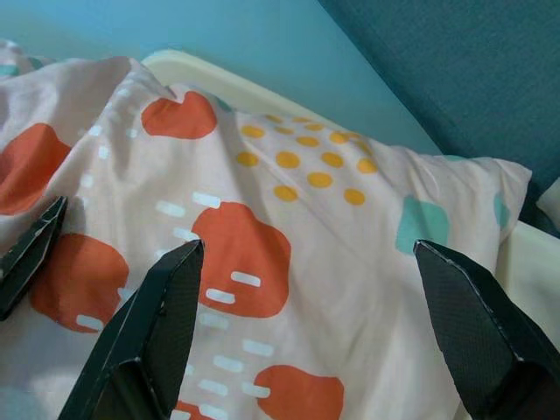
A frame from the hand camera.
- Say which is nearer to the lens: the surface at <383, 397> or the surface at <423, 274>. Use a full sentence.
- Looking at the surface at <383, 397> and the surface at <423, 274>, the camera sits closer to the surface at <423, 274>.
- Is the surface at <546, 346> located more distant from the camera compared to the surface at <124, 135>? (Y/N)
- N
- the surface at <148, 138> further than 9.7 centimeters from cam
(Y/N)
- Y
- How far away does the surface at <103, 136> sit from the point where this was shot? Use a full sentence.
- The camera is separated from the surface at <103, 136> by 22.4 centimeters.
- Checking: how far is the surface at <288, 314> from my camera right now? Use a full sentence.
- The camera's distance to the surface at <288, 314> comes out to 20.9 centimeters.
